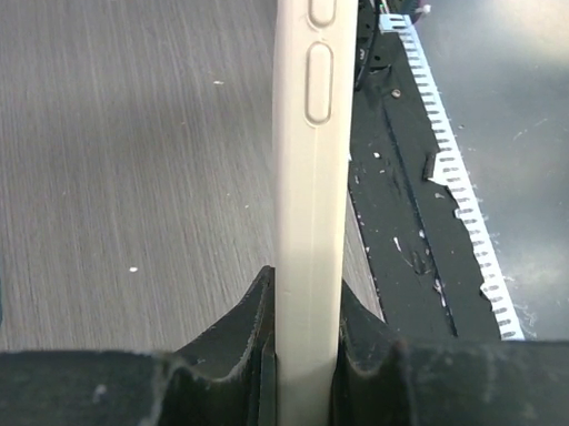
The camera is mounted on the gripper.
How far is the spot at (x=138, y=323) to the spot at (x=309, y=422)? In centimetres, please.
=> Best guess: 27.4 cm.
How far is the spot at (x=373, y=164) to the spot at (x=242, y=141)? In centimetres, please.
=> Best guess: 12.3 cm.
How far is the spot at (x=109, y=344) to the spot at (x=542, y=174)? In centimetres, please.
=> Best guess: 43.7 cm.
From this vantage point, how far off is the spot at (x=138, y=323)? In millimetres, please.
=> Somewhere near 327 mm.
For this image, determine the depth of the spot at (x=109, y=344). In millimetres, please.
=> It's 318 mm away.
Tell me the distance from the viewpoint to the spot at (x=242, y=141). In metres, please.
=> 0.393 m from the camera.
